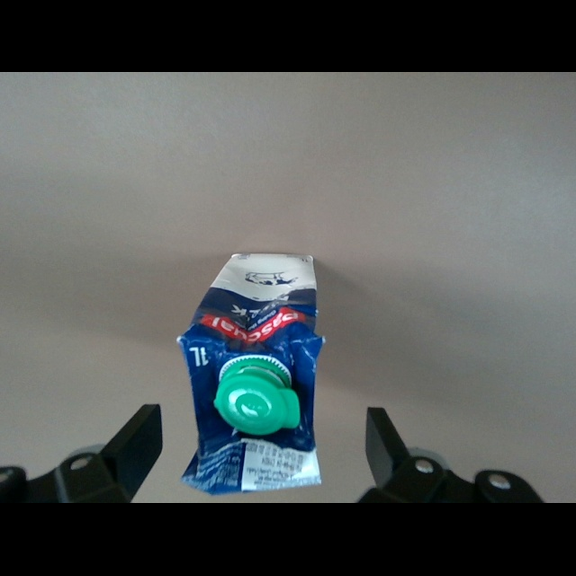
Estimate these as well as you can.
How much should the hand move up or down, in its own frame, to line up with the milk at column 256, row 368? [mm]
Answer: up by 30 mm
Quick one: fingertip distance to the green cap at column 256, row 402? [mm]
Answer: 30 mm
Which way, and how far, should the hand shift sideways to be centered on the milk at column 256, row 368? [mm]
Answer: left by 3 mm
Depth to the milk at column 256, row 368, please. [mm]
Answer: 139 mm
